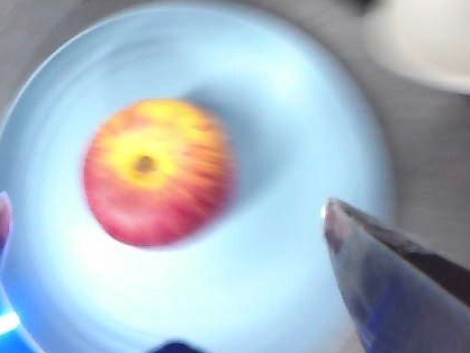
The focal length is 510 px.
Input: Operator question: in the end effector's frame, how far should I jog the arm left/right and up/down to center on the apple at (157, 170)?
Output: Move the gripper 0.004m left and 0.025m down.
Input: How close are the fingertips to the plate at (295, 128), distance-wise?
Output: I estimate 0.148m.
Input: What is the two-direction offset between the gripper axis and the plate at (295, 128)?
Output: Shift 0.067m right and 0.030m down.
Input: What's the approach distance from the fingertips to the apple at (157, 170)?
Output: Roughly 0.071m.
